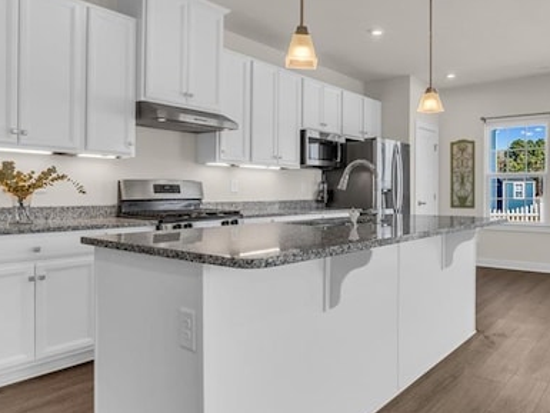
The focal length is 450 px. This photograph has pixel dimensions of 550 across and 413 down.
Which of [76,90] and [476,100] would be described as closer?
[76,90]

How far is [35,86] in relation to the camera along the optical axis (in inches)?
122

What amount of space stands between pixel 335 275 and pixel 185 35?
2678 millimetres

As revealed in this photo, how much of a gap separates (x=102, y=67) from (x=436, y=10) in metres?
2.75

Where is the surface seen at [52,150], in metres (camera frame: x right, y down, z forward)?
(-1.43, -0.37, 3.24)

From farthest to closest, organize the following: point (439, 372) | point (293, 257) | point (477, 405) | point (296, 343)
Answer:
point (439, 372) > point (477, 405) > point (296, 343) > point (293, 257)

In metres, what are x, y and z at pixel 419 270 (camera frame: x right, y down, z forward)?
(0.84, 0.37, 2.55)

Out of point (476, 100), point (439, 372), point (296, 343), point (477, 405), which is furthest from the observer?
point (476, 100)

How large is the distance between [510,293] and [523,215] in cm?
192

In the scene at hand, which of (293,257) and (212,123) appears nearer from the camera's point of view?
(293,257)

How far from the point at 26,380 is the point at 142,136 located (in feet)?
6.37

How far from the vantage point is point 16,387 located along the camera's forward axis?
2.81 meters

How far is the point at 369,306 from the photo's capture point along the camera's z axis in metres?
2.13

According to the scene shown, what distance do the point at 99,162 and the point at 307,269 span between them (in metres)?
2.48

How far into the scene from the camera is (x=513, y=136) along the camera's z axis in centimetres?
610

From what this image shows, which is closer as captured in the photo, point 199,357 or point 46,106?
point 199,357

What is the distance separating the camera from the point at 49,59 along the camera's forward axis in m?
3.15

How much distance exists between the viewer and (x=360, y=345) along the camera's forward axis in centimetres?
209

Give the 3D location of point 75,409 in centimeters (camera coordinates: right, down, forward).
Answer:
(-98, 102, 250)

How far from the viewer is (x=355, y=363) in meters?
2.06

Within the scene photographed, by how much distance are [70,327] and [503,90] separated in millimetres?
5960

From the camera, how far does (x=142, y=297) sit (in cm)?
168

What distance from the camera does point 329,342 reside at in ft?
6.25
